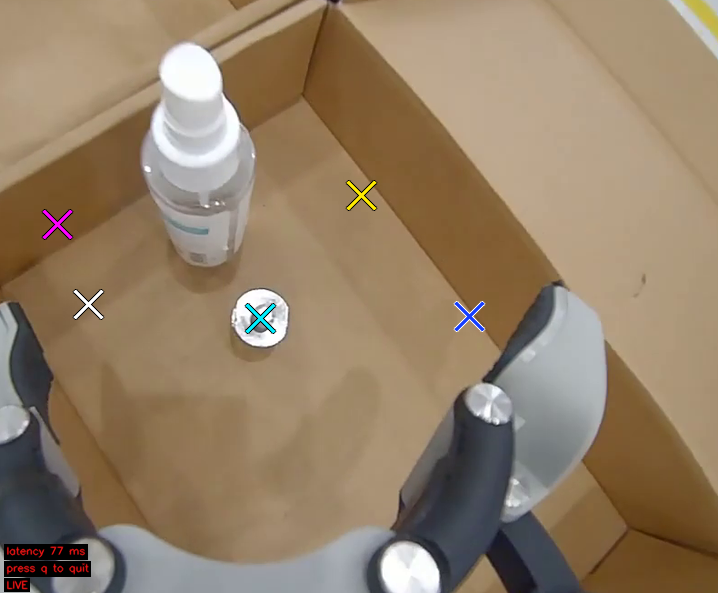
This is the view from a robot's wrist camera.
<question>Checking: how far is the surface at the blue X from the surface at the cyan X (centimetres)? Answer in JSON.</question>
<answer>{"answer_cm": 13.3}</answer>
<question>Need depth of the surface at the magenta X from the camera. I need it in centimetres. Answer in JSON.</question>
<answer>{"answer_cm": 18.6}</answer>
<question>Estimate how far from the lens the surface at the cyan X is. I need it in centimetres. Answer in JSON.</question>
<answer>{"answer_cm": 18.2}</answer>
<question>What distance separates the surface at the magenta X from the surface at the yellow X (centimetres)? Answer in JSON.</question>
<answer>{"answer_cm": 16.5}</answer>
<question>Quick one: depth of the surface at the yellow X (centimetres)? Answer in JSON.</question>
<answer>{"answer_cm": 25.7}</answer>
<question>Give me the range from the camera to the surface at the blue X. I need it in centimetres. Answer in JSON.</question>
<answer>{"answer_cm": 26.6}</answer>
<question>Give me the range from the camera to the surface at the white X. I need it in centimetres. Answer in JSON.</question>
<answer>{"answer_cm": 20.4}</answer>
